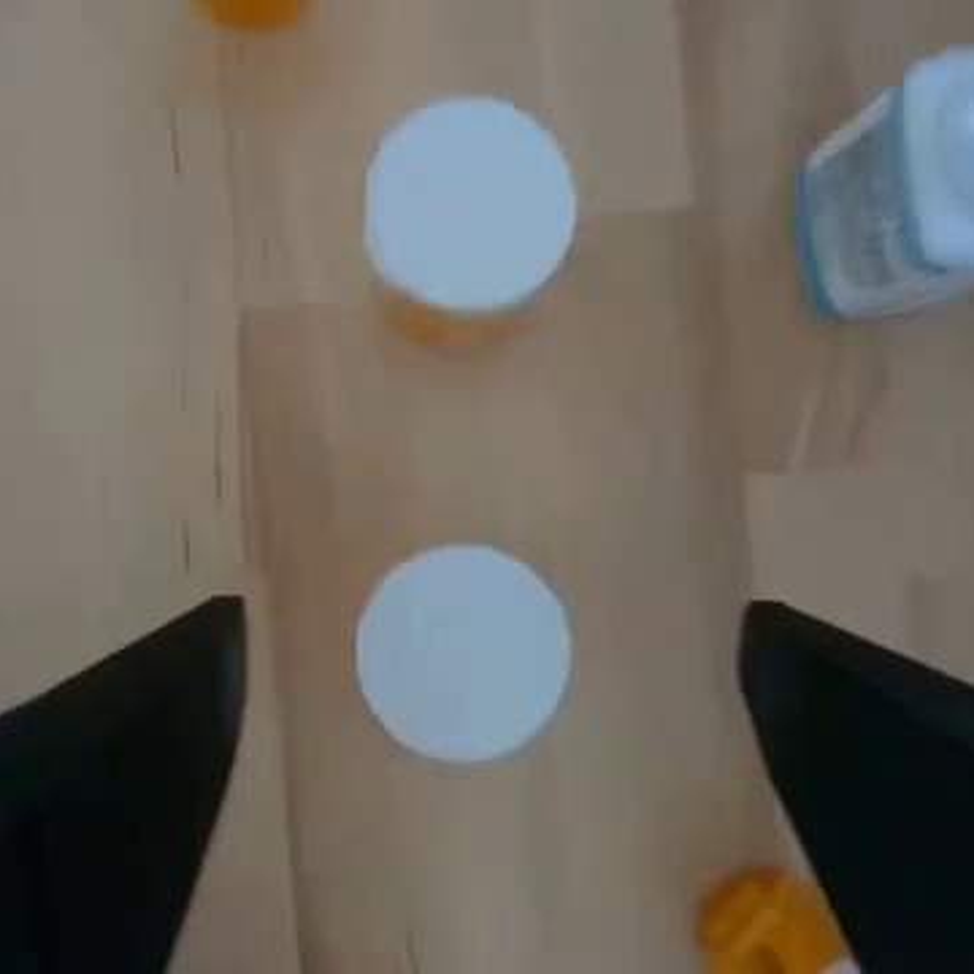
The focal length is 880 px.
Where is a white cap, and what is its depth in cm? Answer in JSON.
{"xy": [472, 193], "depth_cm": 18.3}
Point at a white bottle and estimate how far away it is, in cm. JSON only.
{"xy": [953, 188], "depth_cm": 19.0}
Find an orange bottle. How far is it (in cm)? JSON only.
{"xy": [767, 923], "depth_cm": 23.3}
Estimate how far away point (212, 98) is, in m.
0.247
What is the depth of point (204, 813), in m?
0.089
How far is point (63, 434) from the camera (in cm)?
24.3
